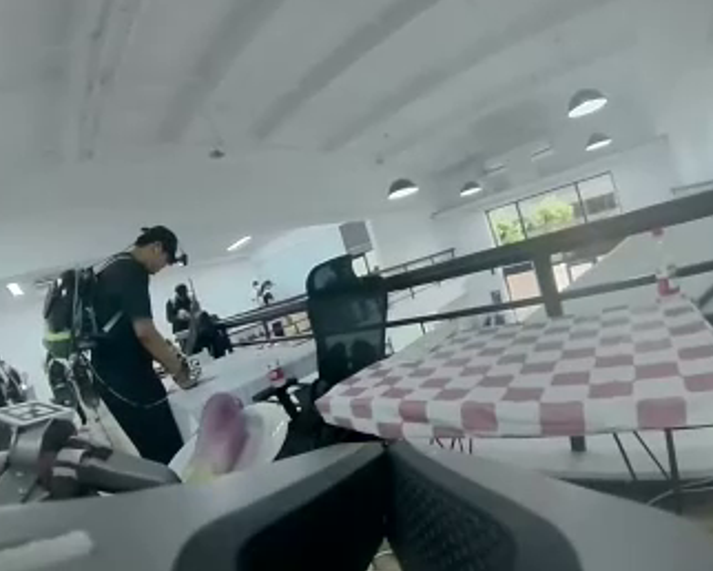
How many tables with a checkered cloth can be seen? There is one table with a checkered cloth.
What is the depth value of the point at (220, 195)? roughly 5.16 m
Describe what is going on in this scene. A person in dark clothes, a cap and a backpack stands working at a table in a bright, white-walled room. Nearby are a black mesh office chair and a table with a red and white checkered cloth. A purple item rests on a white plate close to the camera, and lamps hang from the ceiling.
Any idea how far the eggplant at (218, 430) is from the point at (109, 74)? roughly 4.19 m
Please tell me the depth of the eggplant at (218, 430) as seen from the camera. roughly 0.31 m
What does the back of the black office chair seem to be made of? Mesh fabric
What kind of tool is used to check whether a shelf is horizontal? A spirit level
